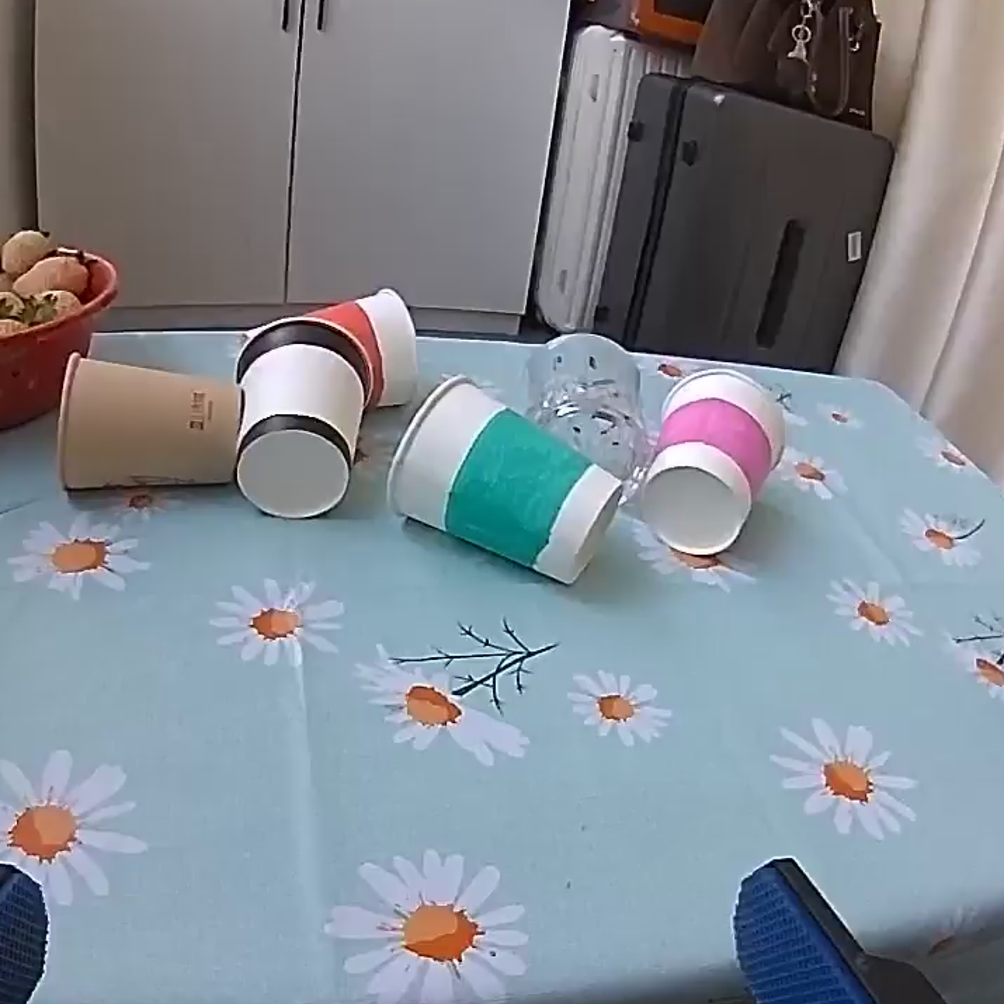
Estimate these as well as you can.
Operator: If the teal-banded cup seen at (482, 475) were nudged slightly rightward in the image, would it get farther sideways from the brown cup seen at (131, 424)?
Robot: yes
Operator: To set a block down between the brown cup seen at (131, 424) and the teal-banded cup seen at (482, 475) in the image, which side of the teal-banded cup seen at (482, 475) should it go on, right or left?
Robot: left
